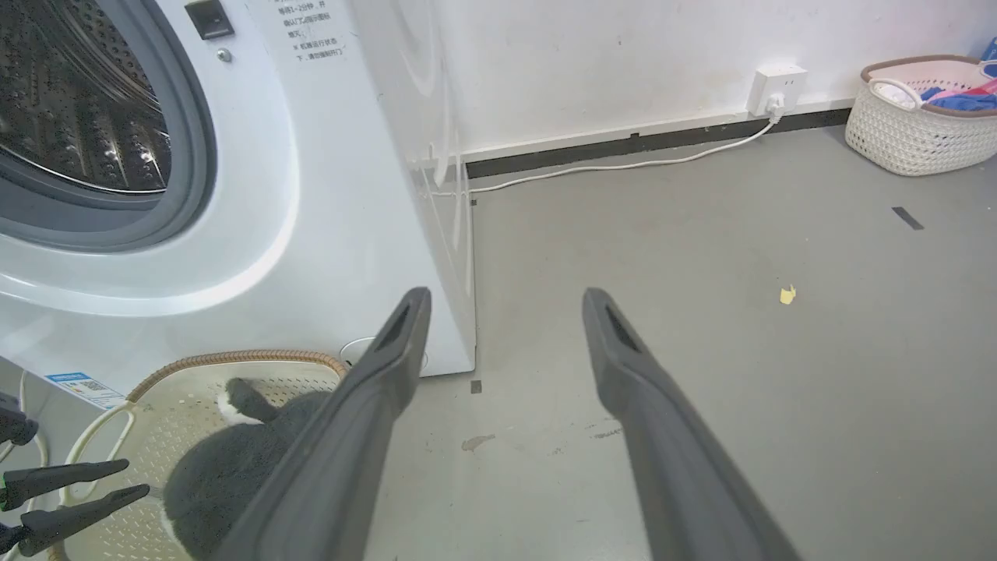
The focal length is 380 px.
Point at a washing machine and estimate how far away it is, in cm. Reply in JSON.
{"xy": [237, 201], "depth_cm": 33.6}
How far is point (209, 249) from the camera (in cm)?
37.4
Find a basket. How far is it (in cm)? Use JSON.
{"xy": [922, 139], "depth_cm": 65.8}
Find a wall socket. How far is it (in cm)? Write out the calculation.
Position in the image: (780, 79)
Endpoints: (752, 84), (799, 97)
Span in the image = sqrt((799 - 752)**2 + (97 - 84)**2) = 49 px
Physical span ~ 10.4 cm
Distance = focal length * physical span / span in the image = 380 * 10.4 / 49 = 80.7 cm
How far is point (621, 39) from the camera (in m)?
0.72
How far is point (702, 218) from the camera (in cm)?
72.4
